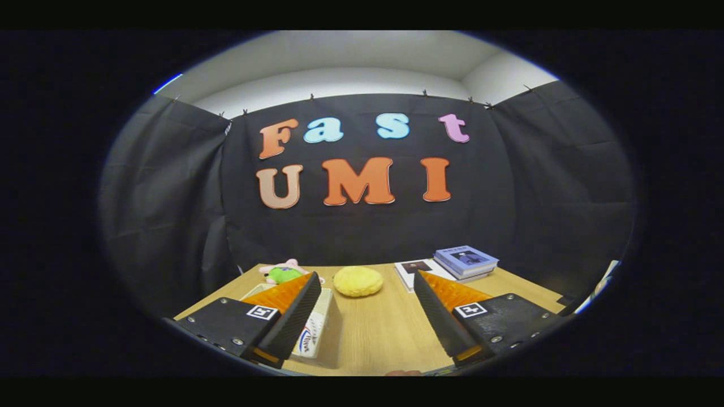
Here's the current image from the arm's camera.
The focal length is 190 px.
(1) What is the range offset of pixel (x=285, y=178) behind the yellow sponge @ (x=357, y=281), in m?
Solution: 0.428 m
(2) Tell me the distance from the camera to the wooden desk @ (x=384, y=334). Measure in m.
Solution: 0.349 m
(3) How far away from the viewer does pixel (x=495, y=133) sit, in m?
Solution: 0.944 m
